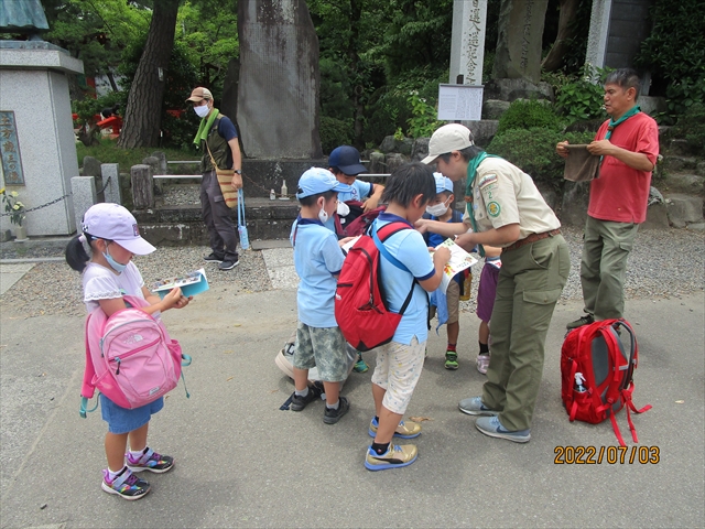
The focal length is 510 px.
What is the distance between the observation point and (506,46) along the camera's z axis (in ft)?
34.9

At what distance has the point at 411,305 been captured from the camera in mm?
2414

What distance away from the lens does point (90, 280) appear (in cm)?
204

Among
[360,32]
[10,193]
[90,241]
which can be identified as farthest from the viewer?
[360,32]

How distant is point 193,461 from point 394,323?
1.28 meters

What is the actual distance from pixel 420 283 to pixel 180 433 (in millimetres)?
1607

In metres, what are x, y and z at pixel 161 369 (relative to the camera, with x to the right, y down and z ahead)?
(-0.79, 0.43, 2.10)

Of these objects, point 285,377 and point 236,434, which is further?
point 285,377

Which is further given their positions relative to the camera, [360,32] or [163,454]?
[360,32]

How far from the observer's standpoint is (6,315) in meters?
4.39

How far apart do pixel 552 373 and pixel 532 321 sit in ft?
3.70

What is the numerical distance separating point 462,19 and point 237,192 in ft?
18.3

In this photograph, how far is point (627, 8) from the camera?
34.7 ft

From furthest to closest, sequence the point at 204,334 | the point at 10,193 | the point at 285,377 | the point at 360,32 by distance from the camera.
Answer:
the point at 360,32 → the point at 10,193 → the point at 204,334 → the point at 285,377

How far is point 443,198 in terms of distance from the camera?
324 cm

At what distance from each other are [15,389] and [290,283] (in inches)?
100

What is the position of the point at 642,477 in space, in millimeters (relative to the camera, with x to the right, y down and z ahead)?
(1448, 1063, 2541)

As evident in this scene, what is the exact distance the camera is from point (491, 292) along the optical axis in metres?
3.37

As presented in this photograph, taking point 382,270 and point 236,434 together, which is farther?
point 236,434

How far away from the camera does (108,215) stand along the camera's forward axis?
2053 mm

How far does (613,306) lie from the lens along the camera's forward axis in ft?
12.3

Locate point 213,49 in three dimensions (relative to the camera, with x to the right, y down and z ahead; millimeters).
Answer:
(-4084, -6312, 14930)

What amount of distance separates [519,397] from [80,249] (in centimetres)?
224
